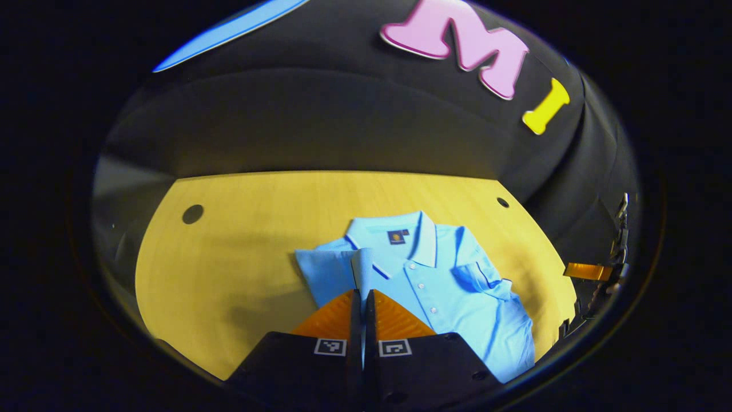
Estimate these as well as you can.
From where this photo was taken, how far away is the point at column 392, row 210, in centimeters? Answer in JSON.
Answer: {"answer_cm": 37.2}
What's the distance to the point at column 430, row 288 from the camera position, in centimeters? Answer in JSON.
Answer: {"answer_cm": 24.6}
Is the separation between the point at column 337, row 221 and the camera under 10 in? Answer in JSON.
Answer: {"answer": false}
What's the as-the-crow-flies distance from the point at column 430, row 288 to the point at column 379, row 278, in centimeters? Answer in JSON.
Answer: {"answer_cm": 8.1}
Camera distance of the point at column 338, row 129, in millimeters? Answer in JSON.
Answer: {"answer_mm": 299}
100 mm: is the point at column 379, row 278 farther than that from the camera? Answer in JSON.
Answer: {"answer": true}
